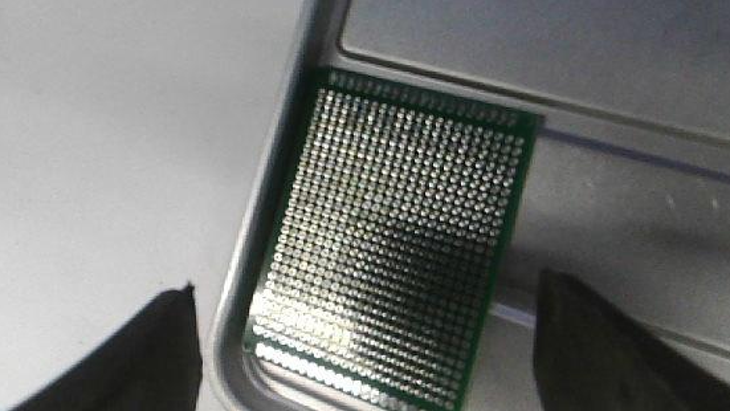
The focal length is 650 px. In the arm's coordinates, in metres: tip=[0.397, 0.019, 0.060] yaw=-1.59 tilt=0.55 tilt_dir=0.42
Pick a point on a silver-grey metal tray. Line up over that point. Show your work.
Silver-grey metal tray: at (618, 20)
Spot straight below the gripper: (418, 303)
Offset right in the picture ≈ 0.051 m
Offset up in the picture ≈ 0.067 m
Picture right, in the arm's axes = (cos(yaw), sin(yaw)) = (cos(-1.59), sin(-1.59)) = (-0.019, -1.000)
Picture up, in the arm's axes = (-sin(yaw), cos(yaw)) = (1.000, -0.019)
Move = offset right * picture right + offset up * picture up = 0.051 * (-0.019, -1.000) + 0.067 * (1.000, -0.019) = (0.066, -0.052) m
Goal = tip + move = (0.397, 0.019) + (0.066, -0.052) = (0.463, -0.033) m
Length of the move = sqrt(0.066^2 + (-0.052)^2) = 0.084 m
Lined up already (within 0.02 m)? 0.084 >= 0.02, so no
